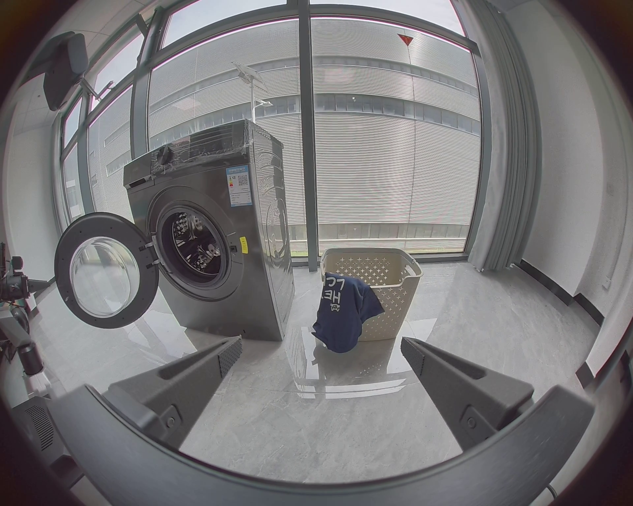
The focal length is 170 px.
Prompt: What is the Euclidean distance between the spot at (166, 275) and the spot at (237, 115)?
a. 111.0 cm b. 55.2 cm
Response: a

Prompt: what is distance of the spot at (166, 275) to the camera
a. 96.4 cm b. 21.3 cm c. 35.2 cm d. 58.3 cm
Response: d

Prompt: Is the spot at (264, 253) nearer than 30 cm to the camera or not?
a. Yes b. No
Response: b

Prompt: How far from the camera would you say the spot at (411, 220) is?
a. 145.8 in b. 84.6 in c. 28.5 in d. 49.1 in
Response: d

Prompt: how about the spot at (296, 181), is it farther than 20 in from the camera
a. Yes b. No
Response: a

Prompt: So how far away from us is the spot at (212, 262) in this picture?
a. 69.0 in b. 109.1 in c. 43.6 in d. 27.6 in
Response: d

